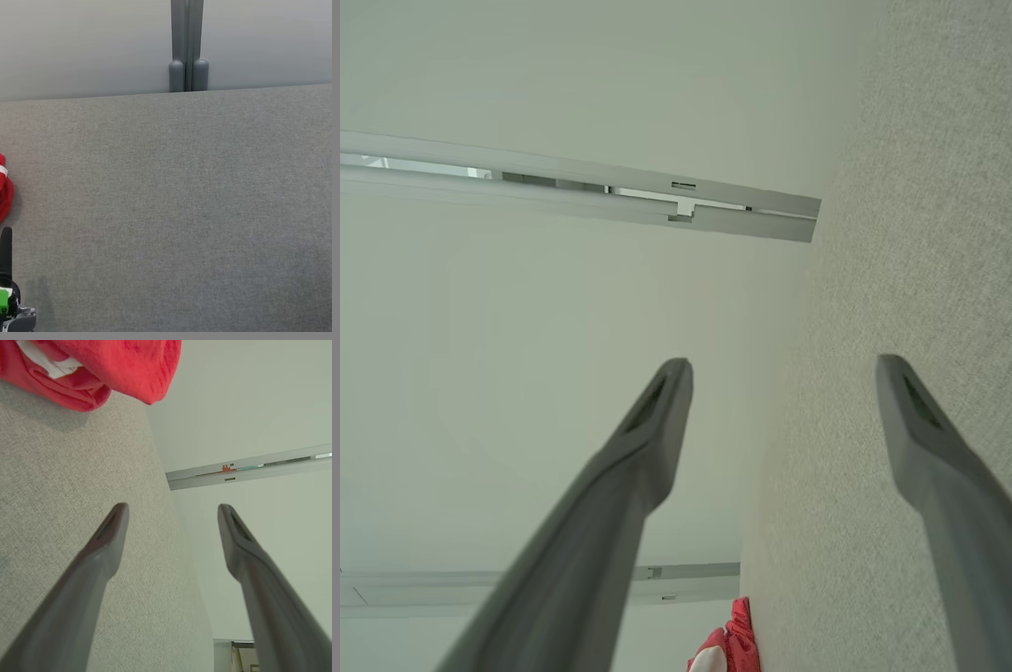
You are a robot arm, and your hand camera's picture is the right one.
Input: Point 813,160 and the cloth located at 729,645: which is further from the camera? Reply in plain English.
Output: From the camera's viewpoint, the farther of point 813,160 and the cloth located at 729,645 is point 813,160.
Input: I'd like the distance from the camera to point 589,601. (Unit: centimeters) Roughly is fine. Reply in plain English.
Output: Point 589,601 has a depth from the camera of 6 cm.
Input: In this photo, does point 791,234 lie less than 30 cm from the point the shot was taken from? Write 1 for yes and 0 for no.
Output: 0
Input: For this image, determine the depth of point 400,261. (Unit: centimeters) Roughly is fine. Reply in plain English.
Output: Relative to the camera, point 400,261 sits at a depth of 78 cm.
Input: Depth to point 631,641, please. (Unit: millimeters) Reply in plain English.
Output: Point 631,641 appears at a camera distance of 1088 mm.
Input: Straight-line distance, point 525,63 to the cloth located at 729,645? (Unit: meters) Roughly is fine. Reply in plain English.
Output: The real-world distance between point 525,63 and the cloth located at 729,645 is approximately 0.75 m.
